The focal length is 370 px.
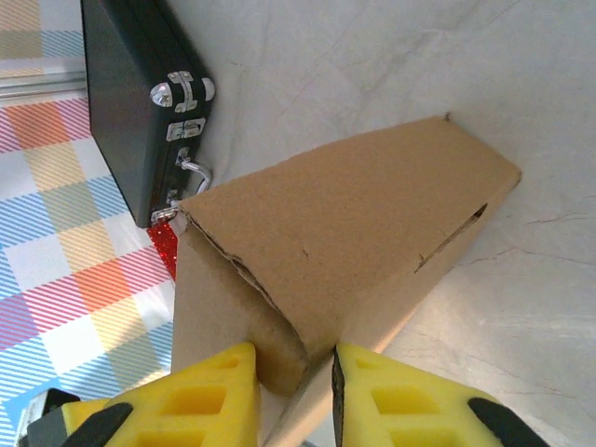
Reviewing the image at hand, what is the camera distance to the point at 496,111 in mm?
176

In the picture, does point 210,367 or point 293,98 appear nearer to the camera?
point 210,367

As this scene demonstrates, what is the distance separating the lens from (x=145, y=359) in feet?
2.562

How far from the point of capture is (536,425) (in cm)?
21.6

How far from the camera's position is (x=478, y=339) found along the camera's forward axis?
228 mm

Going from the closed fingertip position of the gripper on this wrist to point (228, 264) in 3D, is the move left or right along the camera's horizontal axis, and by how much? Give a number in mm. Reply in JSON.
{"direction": "left", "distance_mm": 18}

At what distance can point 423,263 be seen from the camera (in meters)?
0.111

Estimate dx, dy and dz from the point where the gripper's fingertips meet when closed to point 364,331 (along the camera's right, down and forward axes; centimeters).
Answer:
(2.0, -0.3, 1.6)

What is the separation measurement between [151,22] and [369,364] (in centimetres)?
39.9

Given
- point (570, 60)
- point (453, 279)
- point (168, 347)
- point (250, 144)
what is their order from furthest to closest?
1. point (168, 347)
2. point (250, 144)
3. point (453, 279)
4. point (570, 60)

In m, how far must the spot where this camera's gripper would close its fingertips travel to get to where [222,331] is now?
0.023

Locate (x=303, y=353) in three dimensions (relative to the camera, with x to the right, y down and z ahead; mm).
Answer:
(2, 27, 77)

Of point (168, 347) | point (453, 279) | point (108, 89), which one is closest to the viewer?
point (453, 279)

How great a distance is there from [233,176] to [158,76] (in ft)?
0.405

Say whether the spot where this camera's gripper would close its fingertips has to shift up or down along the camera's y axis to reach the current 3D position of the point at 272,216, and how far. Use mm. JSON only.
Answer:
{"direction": "up", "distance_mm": 37}

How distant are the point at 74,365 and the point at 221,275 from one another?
78.7cm

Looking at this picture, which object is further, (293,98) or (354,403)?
(293,98)

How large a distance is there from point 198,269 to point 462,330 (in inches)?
7.91

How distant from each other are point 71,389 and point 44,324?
0.137 m

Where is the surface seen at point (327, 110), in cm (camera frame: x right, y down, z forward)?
(2.4, -8.3, 26.4)

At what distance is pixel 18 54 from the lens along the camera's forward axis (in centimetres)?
63.2

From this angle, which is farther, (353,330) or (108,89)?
(108,89)

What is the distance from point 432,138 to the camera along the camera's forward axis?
0.569 feet

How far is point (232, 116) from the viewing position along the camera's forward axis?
0.367m

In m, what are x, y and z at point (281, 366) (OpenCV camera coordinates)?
(-0.003, 0.032, 0.082)

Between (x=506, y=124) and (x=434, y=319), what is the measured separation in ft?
0.449

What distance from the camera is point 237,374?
0.241 ft
